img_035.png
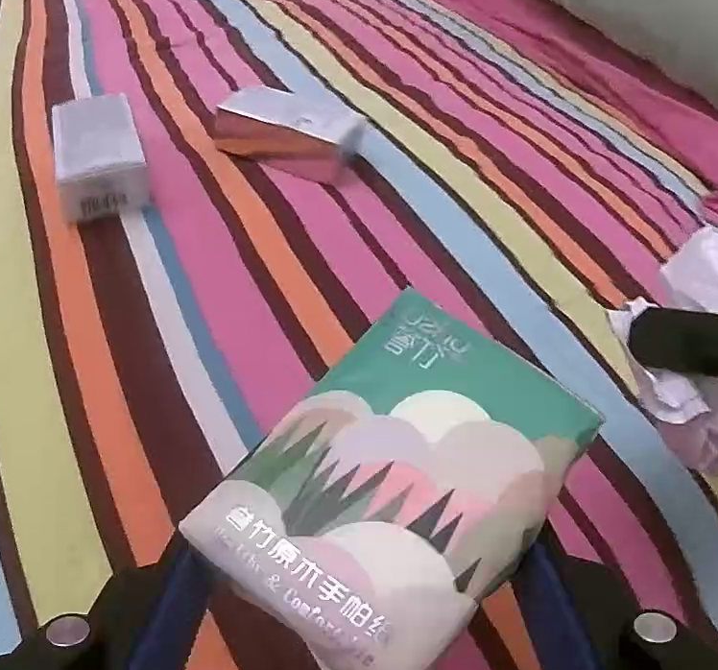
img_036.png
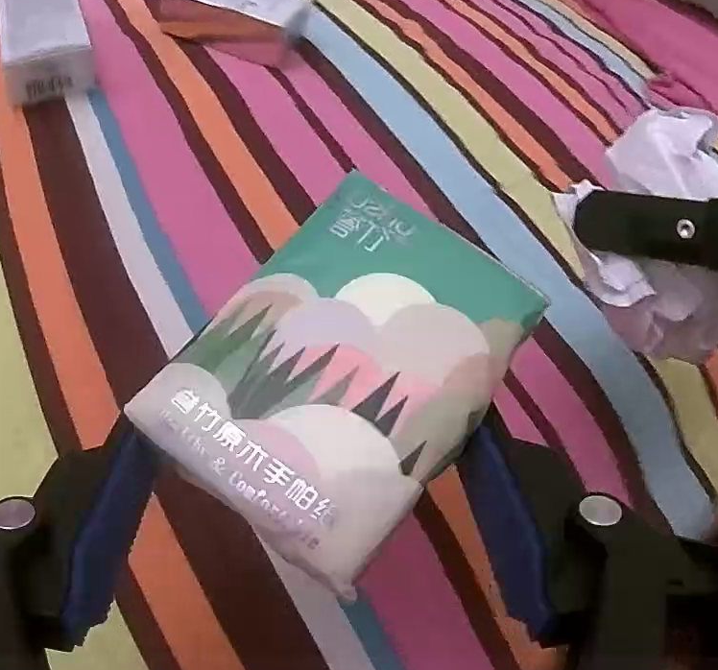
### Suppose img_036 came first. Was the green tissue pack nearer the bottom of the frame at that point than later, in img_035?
no

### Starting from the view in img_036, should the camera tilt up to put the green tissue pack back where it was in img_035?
yes

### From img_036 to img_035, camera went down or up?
up

